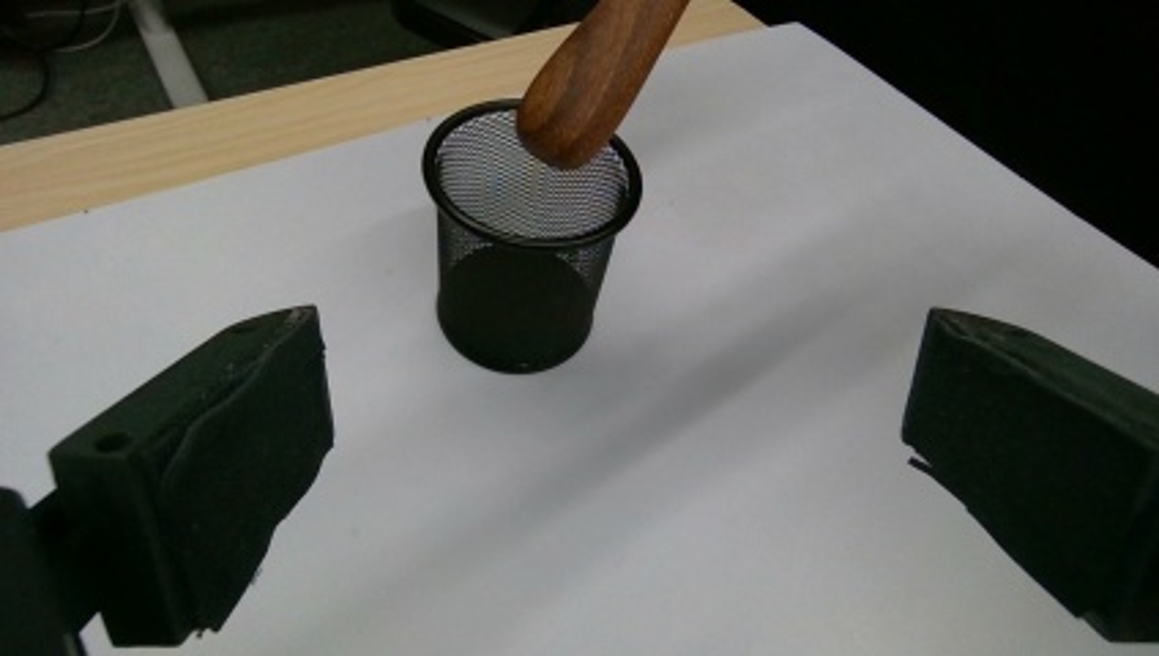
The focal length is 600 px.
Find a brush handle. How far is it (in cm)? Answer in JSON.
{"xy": [589, 80], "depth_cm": 17.5}
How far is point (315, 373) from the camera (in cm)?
8.5
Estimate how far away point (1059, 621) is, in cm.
27.1
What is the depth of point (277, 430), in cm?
7.6
